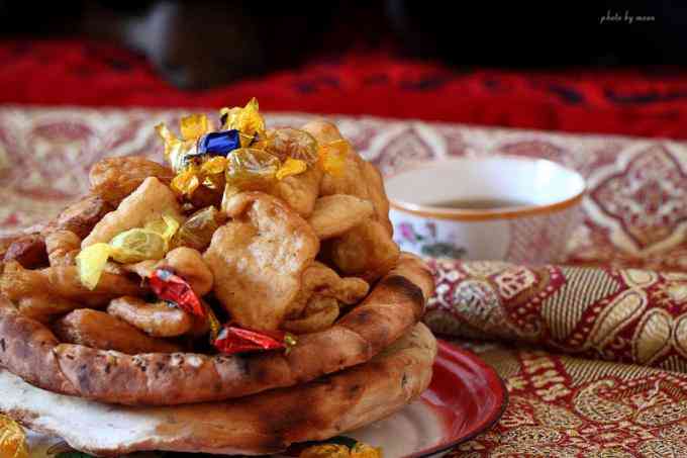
From the lens, the candy in wrapper located at [126, 249] is about 0.705 m away.
From where the picture was taken, the surface at [278, 239] is about 0.697 m away.
Out of the white porcelain teacup located at [486, 208] and the surface at [107, 331], closest to the camera is the surface at [107, 331].
Measured from the camera, the red candy wrapper located at [252, 340] is 0.674 m away.
The surface at [412, 97] sits deeper in the scene than the surface at [267, 222], by 0.745 m.
